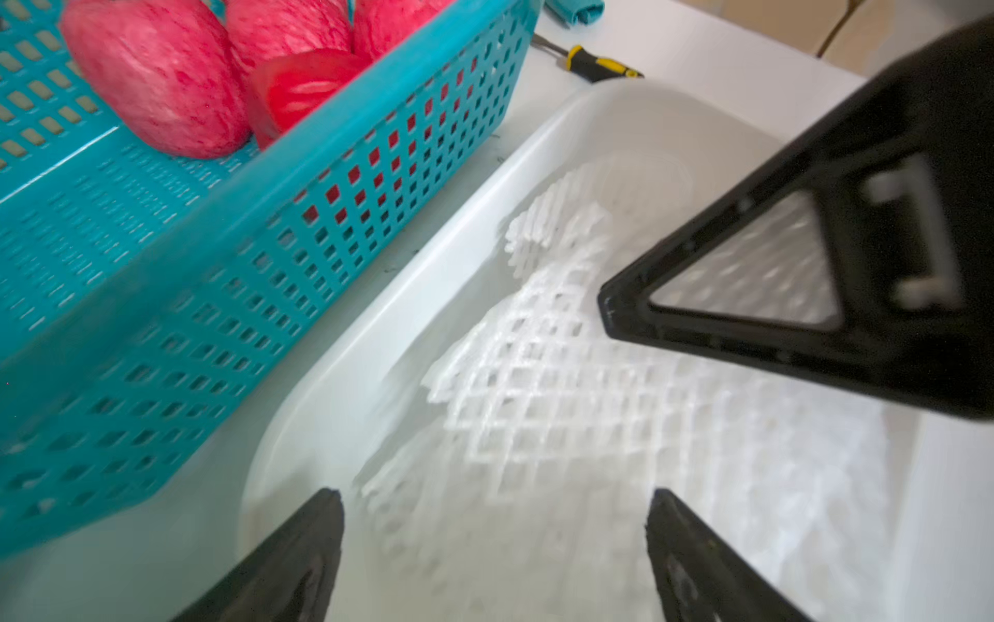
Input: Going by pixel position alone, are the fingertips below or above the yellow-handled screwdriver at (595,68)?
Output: below
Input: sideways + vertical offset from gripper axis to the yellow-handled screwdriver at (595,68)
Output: 7.5 cm to the right, 12.0 cm up
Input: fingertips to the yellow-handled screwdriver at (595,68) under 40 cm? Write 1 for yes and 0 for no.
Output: 1
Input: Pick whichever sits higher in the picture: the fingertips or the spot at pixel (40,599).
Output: the fingertips
